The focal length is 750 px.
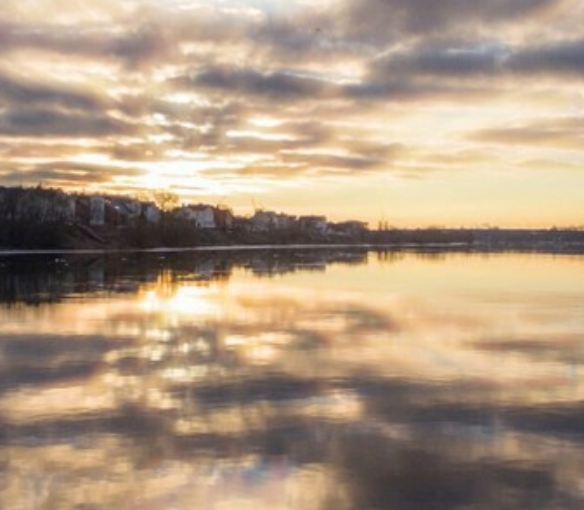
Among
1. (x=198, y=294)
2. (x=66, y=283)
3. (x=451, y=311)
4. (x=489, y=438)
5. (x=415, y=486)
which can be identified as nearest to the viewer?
(x=415, y=486)

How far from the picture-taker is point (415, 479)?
14437 millimetres

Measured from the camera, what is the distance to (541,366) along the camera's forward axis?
2501 cm

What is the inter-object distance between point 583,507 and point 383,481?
3651 millimetres

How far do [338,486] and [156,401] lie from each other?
832 cm

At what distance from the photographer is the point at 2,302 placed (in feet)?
157

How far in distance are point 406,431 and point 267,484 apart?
4567 millimetres

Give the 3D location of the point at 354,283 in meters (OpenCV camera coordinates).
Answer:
(5.69, 2.61, 67.66)

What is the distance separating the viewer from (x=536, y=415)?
61.8ft

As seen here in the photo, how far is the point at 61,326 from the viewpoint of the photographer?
3623 centimetres

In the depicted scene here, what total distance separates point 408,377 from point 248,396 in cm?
546

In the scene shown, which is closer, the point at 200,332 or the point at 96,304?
the point at 200,332

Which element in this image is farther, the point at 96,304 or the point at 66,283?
the point at 66,283

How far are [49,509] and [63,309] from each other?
31846 mm

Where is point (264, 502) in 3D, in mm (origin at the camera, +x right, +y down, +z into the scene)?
(-468, 4361, 13465)

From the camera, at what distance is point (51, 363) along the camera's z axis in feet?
87.5

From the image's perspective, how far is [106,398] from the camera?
21579 millimetres

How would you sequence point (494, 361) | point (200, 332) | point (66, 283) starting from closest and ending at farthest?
point (494, 361) < point (200, 332) < point (66, 283)

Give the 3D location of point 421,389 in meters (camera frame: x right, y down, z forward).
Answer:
(3.86, 3.98, 22.08)

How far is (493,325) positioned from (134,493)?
990 inches

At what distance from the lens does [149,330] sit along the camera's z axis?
3509 centimetres

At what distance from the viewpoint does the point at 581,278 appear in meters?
75.9

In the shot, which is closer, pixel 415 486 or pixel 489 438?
pixel 415 486
